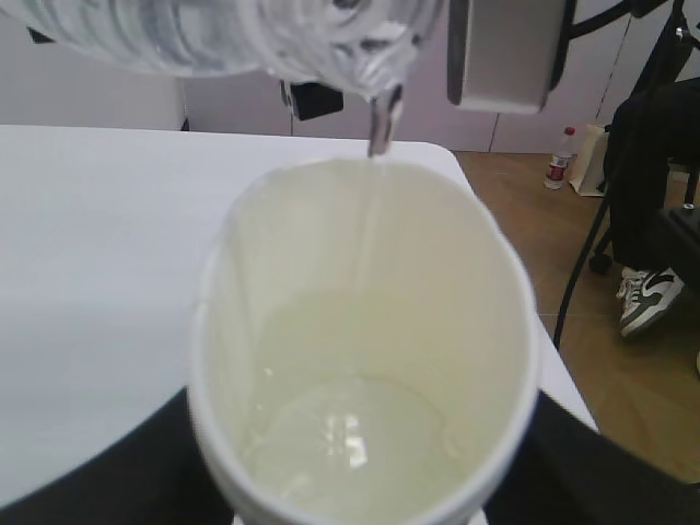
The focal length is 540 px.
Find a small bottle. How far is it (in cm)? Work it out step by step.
Position in the image: (560, 161)
Edge pixels: (551, 188), (572, 126)
Size in the image = sqrt((572 - 551)**2 + (188 - 126)**2) = 65 px
Real size ~ 26.2 cm
Distance from the camera = focal length * real size / size in the image = 540 * 26.2 / 65 = 217.7 cm
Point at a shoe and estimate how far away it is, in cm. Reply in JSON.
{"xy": [648, 292], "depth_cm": 145.1}
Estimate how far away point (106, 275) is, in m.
0.323
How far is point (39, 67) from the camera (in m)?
0.905
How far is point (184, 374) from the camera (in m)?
0.265
